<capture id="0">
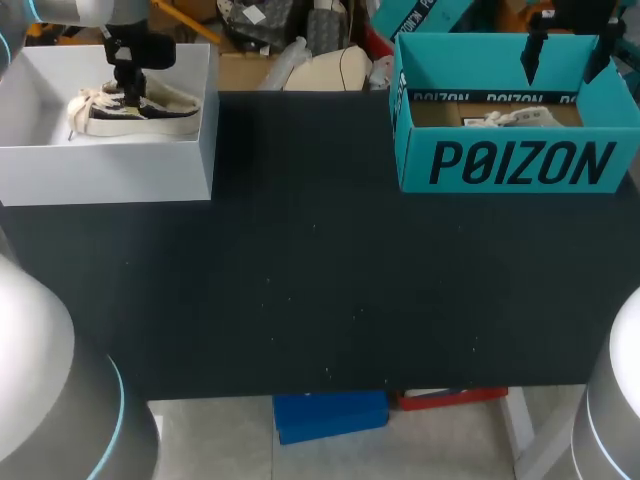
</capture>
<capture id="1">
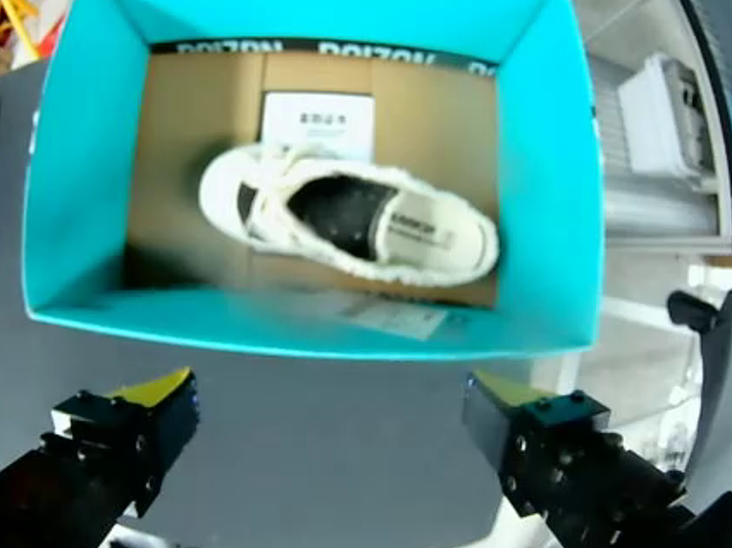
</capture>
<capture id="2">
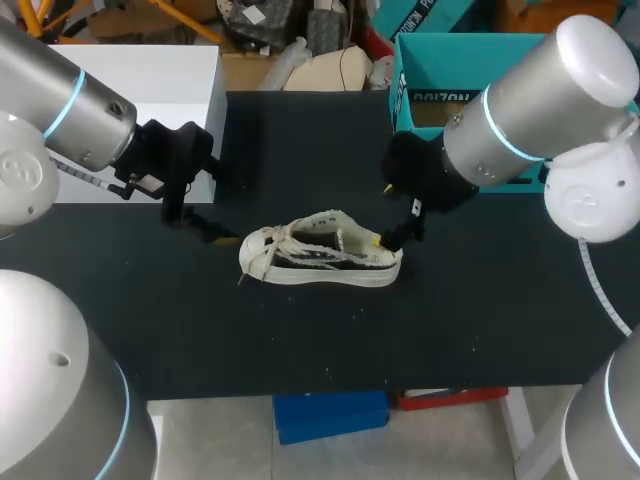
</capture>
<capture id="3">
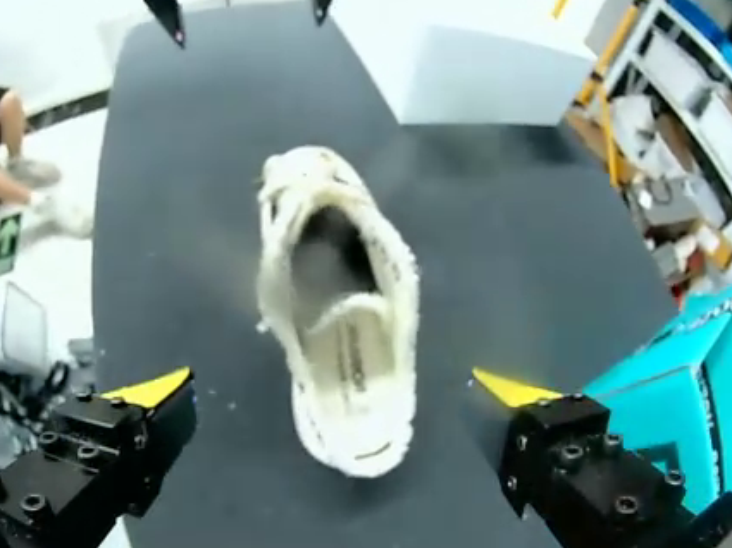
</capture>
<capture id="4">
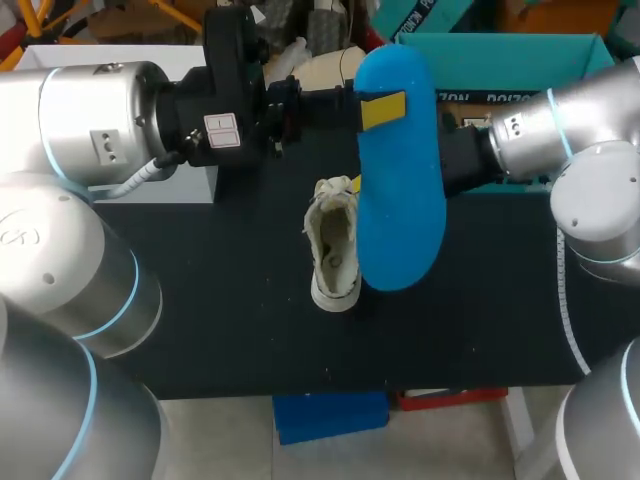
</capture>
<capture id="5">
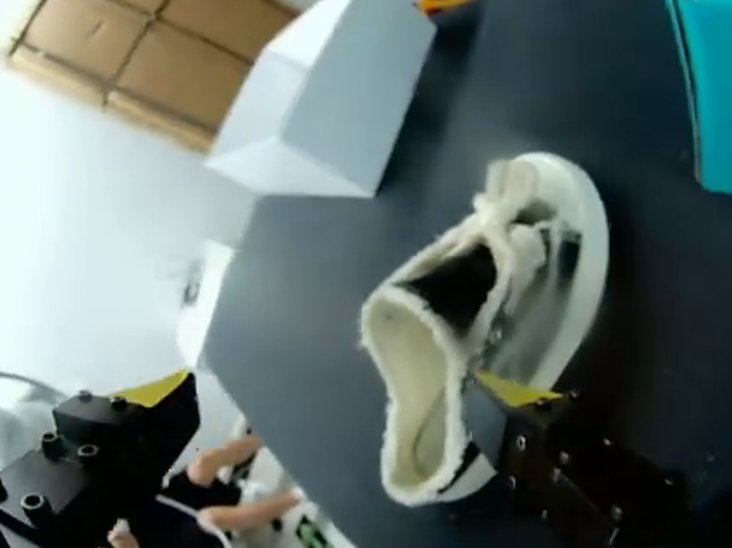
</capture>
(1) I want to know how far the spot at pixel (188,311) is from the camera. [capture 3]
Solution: 0.267 m
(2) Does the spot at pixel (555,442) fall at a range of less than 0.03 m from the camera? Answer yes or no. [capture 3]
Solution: no
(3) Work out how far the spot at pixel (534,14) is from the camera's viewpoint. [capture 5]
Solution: 0.311 m
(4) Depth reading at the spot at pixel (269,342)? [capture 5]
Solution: 0.517 m
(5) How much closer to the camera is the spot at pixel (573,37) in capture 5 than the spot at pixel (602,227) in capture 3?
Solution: 0.149 m
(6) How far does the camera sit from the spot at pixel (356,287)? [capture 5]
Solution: 0.407 m
